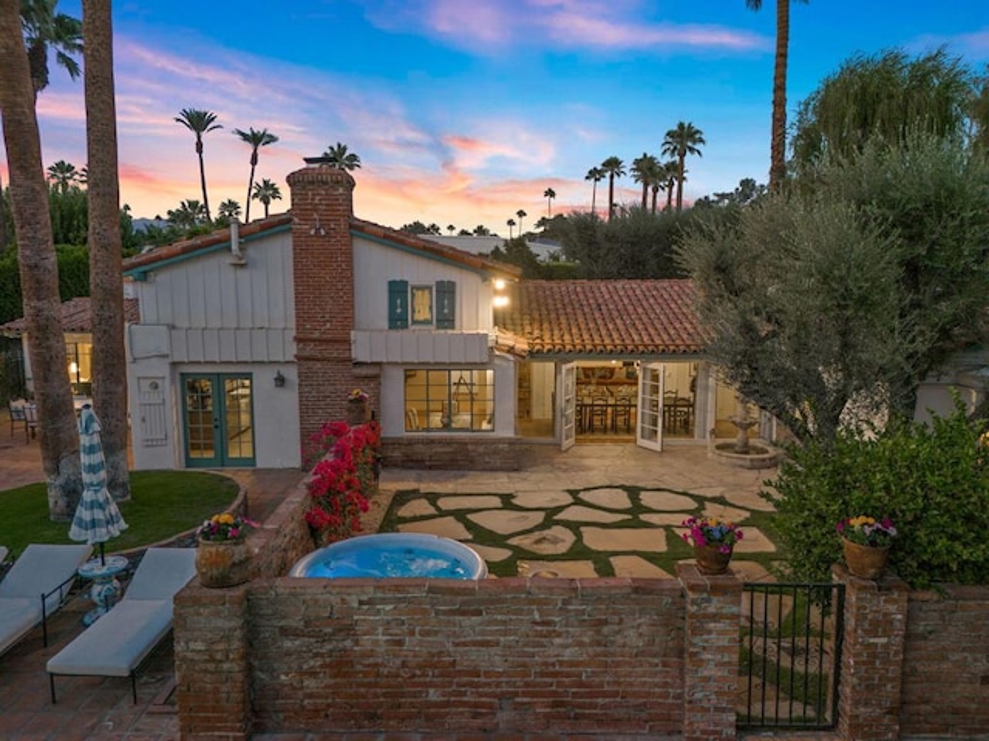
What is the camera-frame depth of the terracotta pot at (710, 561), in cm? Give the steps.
Edge pixels: (693, 554), (732, 554)
Real span parallel to the image plane: about 28.7 cm
Apparent span = 732 - 693 = 39 px
Focal length: about 590 px
Depth = focal length * real span / apparent span = 590 * 28.7 / 39 = 434.2 cm
